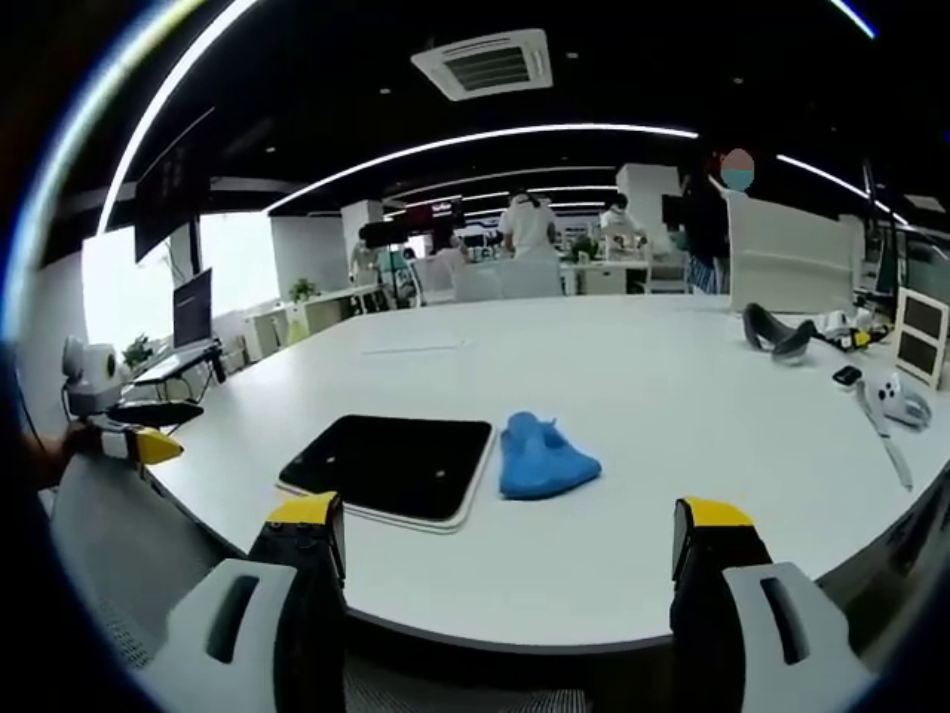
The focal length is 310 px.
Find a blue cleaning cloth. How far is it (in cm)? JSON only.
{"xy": [545, 467], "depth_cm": 25.0}
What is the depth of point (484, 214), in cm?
555.8
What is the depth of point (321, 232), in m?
5.562
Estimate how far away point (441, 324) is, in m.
0.953
